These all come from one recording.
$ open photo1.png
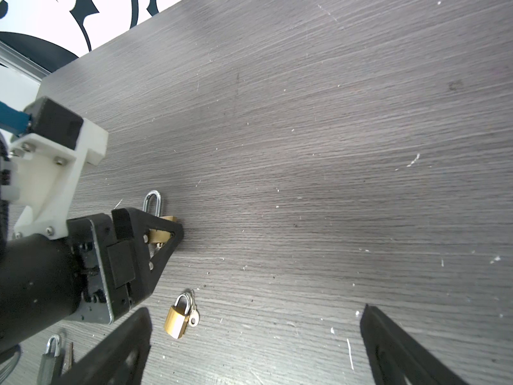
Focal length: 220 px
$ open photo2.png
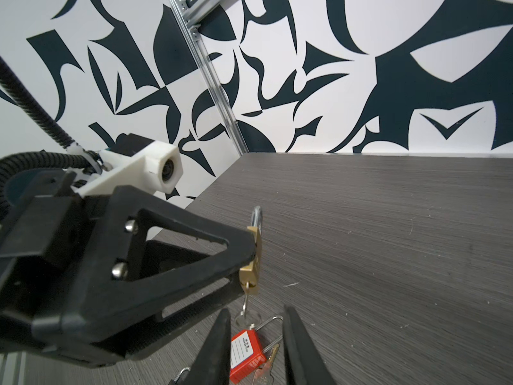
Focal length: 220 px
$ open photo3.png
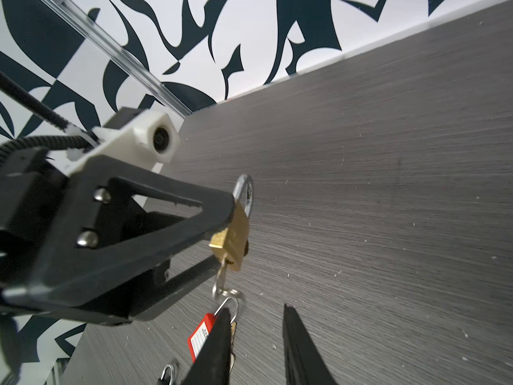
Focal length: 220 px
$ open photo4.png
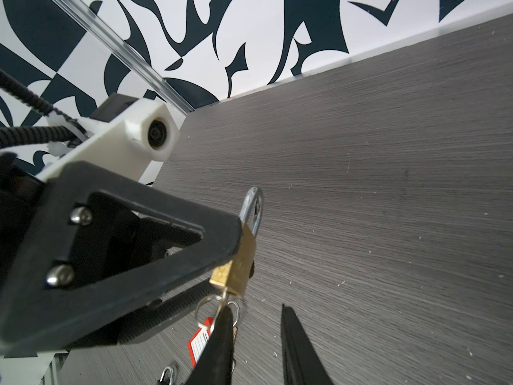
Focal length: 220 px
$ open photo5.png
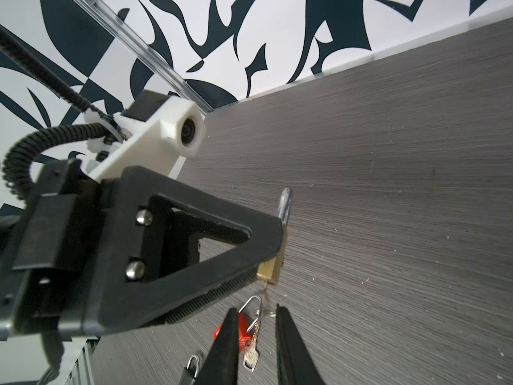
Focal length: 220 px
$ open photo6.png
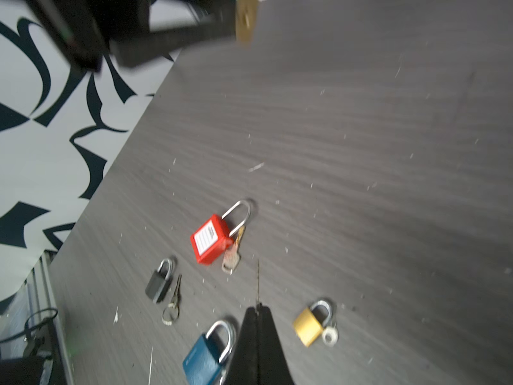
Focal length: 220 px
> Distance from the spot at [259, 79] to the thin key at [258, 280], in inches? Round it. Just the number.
12
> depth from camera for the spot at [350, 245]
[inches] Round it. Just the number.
8
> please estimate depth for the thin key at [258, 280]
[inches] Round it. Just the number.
9
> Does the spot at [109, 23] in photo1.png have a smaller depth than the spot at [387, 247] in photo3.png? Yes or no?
No.
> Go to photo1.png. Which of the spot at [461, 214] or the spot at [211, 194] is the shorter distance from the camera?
spot at [461, 214]
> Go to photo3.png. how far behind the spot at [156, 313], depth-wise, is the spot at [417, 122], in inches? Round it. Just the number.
4
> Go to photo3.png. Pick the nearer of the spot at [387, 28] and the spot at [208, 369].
spot at [208, 369]
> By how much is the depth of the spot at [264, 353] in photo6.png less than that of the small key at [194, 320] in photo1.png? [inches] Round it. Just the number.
5
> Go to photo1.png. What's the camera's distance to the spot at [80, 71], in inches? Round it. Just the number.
19
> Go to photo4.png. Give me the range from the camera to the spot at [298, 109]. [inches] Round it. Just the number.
15
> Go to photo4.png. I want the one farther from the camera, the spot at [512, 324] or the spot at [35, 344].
spot at [512, 324]
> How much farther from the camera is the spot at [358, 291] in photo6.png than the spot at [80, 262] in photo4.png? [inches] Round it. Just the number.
4
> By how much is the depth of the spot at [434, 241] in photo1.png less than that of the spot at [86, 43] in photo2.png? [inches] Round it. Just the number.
14
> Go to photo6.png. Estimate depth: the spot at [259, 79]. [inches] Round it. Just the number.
14
